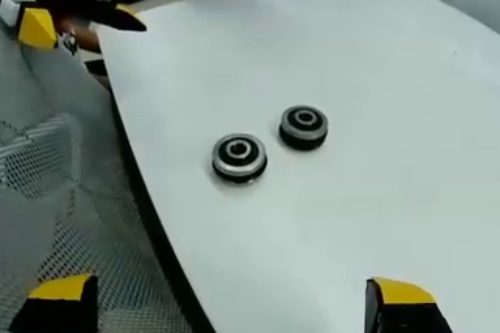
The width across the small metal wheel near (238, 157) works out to 1.6 inches.
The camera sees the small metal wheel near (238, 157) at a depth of 8.2 inches.
